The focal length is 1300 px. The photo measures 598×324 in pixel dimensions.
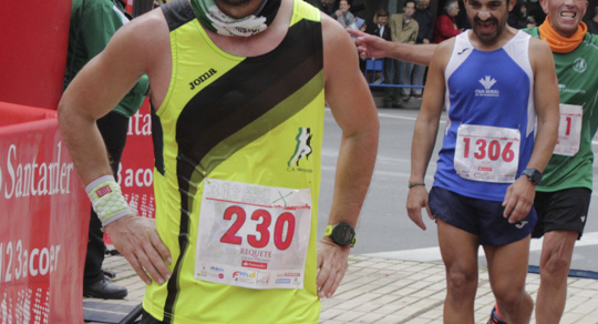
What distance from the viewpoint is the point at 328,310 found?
8355 millimetres

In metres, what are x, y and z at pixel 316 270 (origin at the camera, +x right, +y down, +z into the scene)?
(0.05, 0.30, 3.65)

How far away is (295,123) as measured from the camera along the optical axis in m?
3.52

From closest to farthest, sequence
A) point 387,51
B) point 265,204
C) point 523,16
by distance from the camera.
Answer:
point 265,204 → point 387,51 → point 523,16

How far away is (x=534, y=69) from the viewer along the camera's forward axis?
631cm

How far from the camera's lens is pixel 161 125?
3569 millimetres

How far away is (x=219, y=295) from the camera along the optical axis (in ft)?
11.5

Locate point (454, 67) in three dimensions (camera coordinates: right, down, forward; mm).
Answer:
(755, -462, 6385)

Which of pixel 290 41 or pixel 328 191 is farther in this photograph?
pixel 328 191

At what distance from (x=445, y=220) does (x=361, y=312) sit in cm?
207

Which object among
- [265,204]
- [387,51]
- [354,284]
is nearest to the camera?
[265,204]

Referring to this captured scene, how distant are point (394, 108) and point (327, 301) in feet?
49.6

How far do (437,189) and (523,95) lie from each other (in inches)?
24.1

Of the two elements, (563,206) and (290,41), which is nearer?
(290,41)

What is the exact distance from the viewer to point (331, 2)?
1070 inches

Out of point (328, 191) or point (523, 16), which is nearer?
point (328, 191)

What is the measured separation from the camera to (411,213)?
6.36m

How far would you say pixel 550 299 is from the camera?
6.71 meters

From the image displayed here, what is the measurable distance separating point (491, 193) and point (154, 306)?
9.85 ft

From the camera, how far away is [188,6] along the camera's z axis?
3.56m

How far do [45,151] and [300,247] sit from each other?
2.63m

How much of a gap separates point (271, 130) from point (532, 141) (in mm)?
3153

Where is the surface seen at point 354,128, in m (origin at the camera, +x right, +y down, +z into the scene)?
(0.16, -0.10, 3.70)
